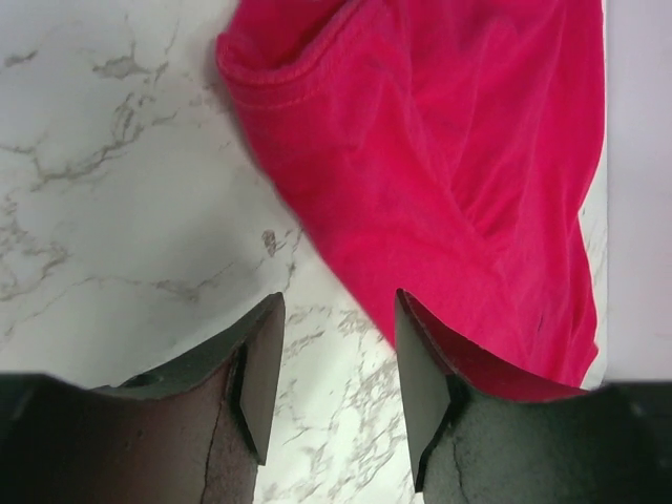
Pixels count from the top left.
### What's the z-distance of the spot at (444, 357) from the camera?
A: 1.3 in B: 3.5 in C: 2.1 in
B: 3.5 in

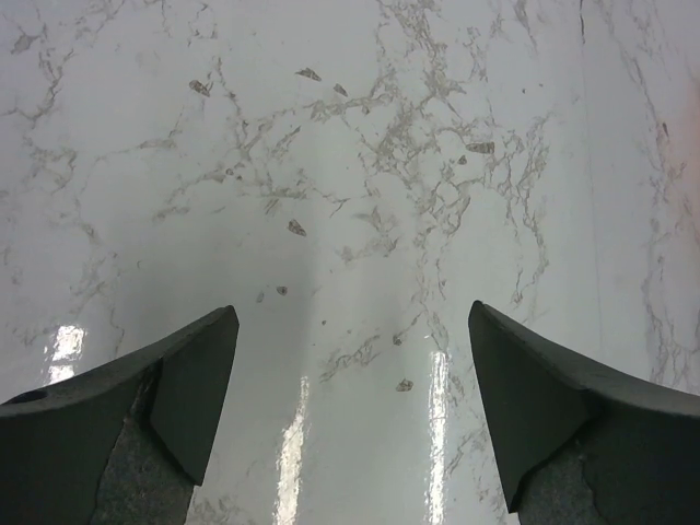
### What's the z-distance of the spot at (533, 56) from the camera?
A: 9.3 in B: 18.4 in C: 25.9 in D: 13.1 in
D: 13.1 in

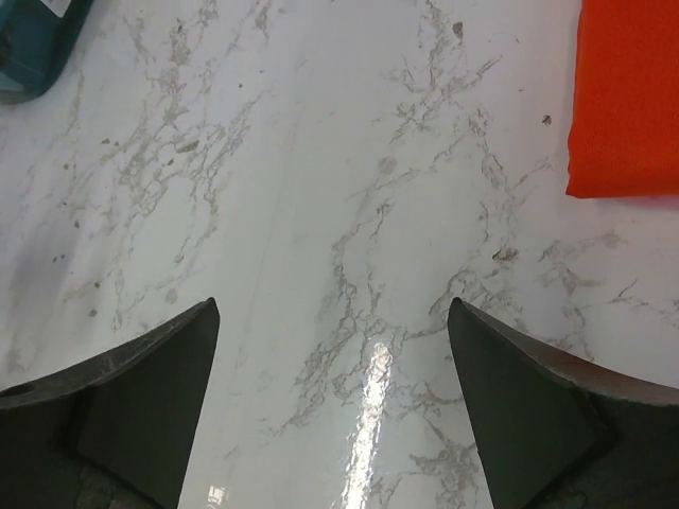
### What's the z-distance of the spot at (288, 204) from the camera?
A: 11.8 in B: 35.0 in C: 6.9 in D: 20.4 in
A: 11.8 in

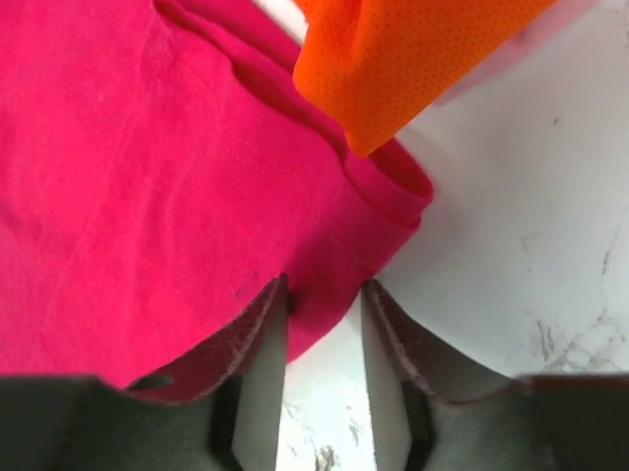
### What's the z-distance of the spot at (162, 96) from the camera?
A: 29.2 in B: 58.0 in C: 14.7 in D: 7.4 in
D: 7.4 in

